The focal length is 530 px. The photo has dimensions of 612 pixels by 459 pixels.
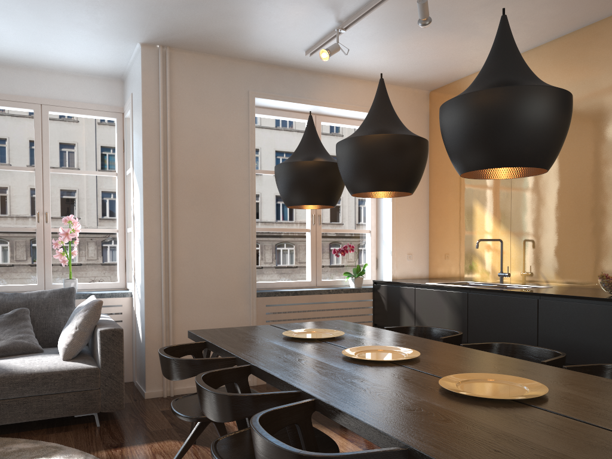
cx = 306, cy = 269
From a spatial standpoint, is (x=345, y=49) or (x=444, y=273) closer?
(x=345, y=49)

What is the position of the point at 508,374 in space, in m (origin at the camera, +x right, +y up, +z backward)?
(0.78, -0.41, -2.05)

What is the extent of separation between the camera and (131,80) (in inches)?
179

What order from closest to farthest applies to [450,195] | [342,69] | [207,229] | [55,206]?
[207,229]
[342,69]
[450,195]
[55,206]

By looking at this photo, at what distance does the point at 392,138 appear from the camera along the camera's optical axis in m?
2.16

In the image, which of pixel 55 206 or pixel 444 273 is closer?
pixel 444 273

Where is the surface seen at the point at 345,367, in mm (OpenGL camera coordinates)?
(164, -406, -2175)

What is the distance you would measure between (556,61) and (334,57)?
173 cm

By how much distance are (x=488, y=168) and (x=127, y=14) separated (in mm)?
3026

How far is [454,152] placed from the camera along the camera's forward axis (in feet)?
5.63

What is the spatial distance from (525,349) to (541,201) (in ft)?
6.23

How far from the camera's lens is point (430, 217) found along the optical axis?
541 cm

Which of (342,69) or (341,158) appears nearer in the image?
(341,158)

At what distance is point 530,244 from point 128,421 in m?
3.36

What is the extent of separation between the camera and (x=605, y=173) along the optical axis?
3.73 meters

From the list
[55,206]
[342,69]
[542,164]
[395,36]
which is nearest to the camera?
[542,164]

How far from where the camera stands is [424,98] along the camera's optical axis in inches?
211

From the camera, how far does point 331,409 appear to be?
1.64 metres

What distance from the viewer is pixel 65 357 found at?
358 centimetres

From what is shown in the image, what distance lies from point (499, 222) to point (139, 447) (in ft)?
11.1

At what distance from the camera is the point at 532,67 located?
426cm

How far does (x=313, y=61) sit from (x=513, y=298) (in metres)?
2.56

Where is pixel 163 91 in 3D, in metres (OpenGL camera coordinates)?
(-1.13, 1.41, -4.20)
